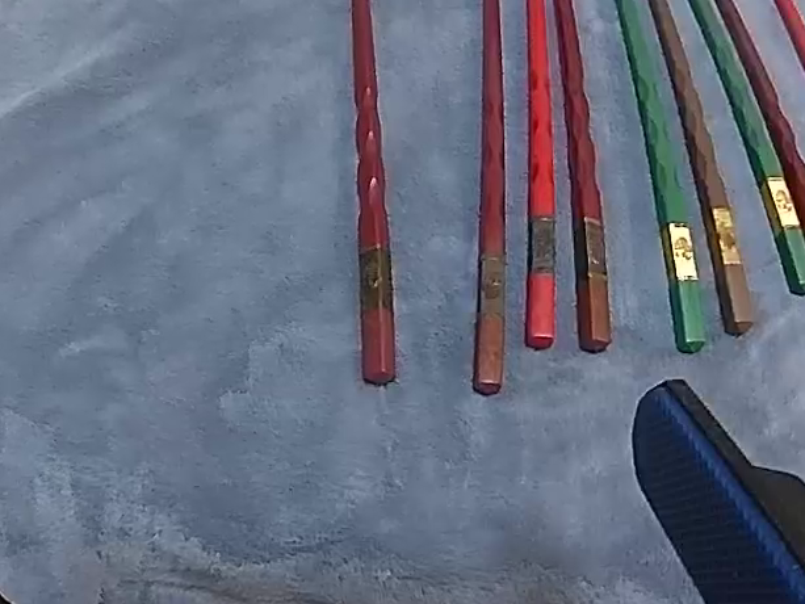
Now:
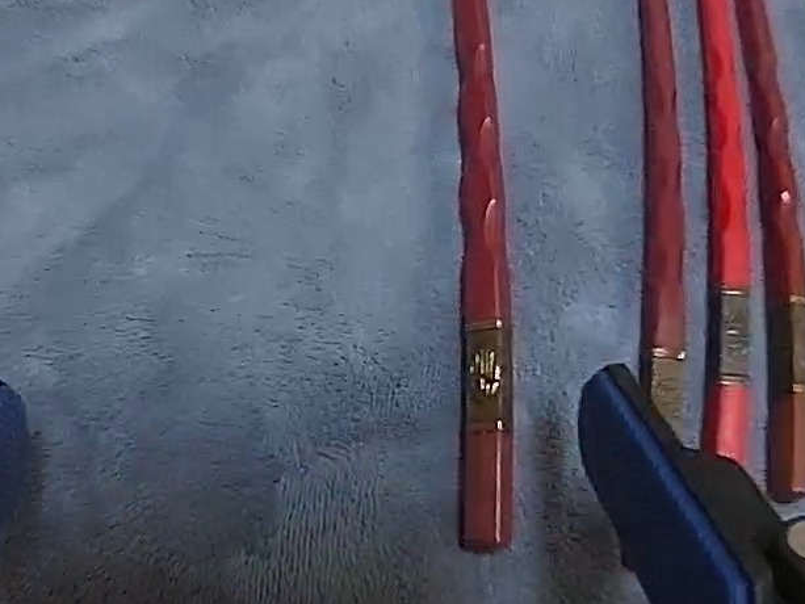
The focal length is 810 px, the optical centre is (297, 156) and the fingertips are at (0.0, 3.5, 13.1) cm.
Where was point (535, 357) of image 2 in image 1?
[407, 269]
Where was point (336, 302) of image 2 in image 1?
[282, 247]
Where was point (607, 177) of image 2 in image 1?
[457, 162]
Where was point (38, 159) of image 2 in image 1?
[96, 186]
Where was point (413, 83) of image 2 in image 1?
[328, 118]
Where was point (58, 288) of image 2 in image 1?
[113, 257]
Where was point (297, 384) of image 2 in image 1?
[260, 295]
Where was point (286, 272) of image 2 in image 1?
[251, 234]
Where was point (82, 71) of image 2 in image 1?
[120, 132]
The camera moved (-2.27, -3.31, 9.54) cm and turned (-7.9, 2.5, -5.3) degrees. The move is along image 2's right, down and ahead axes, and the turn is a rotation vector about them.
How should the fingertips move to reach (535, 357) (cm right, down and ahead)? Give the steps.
Match in image 1: (407, 269)
Lens distortion: noticeable, but triangulation still works here
Corrected for the turn = (407, 269) rotated by (7.9, -2.5, 5.3) degrees = (365, 164)
Disparity in y = 164 - 357 = -193 px
Pixels from centre = 164 - 156 = 8 px
Depth = (focal length * move down - pixels from centre * move ahead) / disparity = (810 * (-3.31) - 8 * 9.54) / (-193) = (-2681.1 - 76.32) / (-193) = -2757.42 / (-193) = 14.3 cm
Right of the camera: about 4.4 cm
Down from the camera: about 3.8 cm
Offset = (right, down, depth) - fingertips = (4.4, 3.8, 14.3) - (0.0, 3.5, 13.1) = (4.4, 0.3, 1.2) cm
If I closed now, would that point be between the fingertips? maybe
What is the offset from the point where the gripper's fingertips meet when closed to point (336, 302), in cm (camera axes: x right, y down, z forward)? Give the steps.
Match in image 1: (282, 247)
Lens distortion: small
Corrected for the turn = (282, 247) rotated by (7.9, -2.5, 5.3) degrees = (244, 132)
Disparity in y = 132 - 302 = -170 px
Pixels from centre = 132 - 156 = -24 px
Depth = (focal length * move down - pixels from centre * move ahead) / disparity = (810 * (-3.31) - (-24) * 9.54) / (-170) = (-2681.1 - (-228.96)) / (-170) = -2452.14 / (-170) = 14.4 cm
Right of the camera = (x - centre x) * depth / focal length = (336 - 297) * 14.4 / 810 = 0.7 cm
Down from the camera = (y - centre y) * depth / focal length = (302 - 156) * 14.4 / 810 = 2.6 cm
Offset = (right, down, depth) - fingertips = (0.7, 2.6, 14.4) - (0.0, 3.5, 13.1) = (0.7, -0.9, 1.3) cm
If I closed now, would that point be between the fingertips? no
